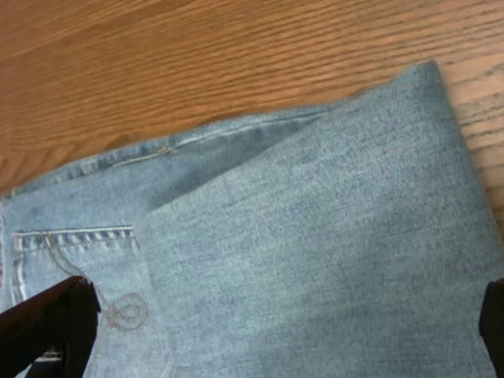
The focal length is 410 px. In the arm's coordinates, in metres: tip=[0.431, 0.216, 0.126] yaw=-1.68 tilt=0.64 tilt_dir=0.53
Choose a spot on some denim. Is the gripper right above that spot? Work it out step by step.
Denim: at (280, 234)
Going straight down, the gripper lands at: (385, 237)
Gap right in the image: about -0.055 m
Gap up in the image: about -0.002 m
Image right, in the arm's axes = (cos(yaw), sin(yaw)) = (cos(-1.68), sin(-1.68)) = (-0.109, -0.994)
Image up, in the arm's axes = (-sin(yaw), cos(yaw)) = (0.994, -0.109)
Move = gap right * image right + gap up * image up = -0.055 * (-0.109, -0.994) + (-0.002) * (0.994, -0.109) = (0.004, 0.055) m
Goal = tip + move = (0.431, 0.216) + (0.004, 0.055) = (0.435, 0.271) m
Length of the move = sqrt(0.004^2 + 0.055^2) = 0.055 m
Lined up (within 0.02 m)? 0.055 >= 0.02, so no
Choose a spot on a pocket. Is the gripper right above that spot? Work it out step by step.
Pocket: at (93, 252)
Going straight down, the gripper lands at: (385, 237)
Gap right in the image: about -0.198 m
Gap up in the image: about -0.024 m
Image right, in the arm's axes = (cos(yaw), sin(yaw)) = (cos(-1.68), sin(-1.68)) = (-0.109, -0.994)
Image up, in the arm's axes = (-sin(yaw), cos(yaw)) = (0.994, -0.109)
Move = gap right * image right + gap up * image up = -0.198 * (-0.109, -0.994) + (-0.024) * (0.994, -0.109) = (-0.002, 0.199) m
Goal = tip + move = (0.431, 0.216) + (-0.002, 0.199) = (0.429, 0.415) m
Length of the move = sqrt((-0.002)^2 + 0.199^2) = 0.199 m
Lined up (within 0.02 m)? 0.199 >= 0.02, so no
